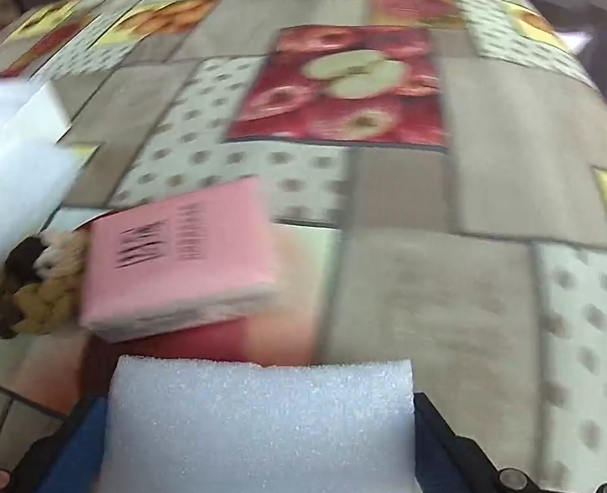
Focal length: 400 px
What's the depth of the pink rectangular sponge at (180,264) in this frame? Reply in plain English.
It's roughly 13.0 cm from the lens.
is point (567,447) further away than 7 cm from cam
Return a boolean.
true
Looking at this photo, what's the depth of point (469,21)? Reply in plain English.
I'd estimate 28.4 cm.
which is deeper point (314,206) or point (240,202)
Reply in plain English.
Point (314,206) is more distant.
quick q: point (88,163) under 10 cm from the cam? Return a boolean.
false
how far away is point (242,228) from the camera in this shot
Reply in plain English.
Around 13.7 cm.
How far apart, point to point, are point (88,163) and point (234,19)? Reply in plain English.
I get 21.0 cm.
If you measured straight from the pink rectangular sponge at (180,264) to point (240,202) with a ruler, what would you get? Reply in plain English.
It's about 3.2 cm.
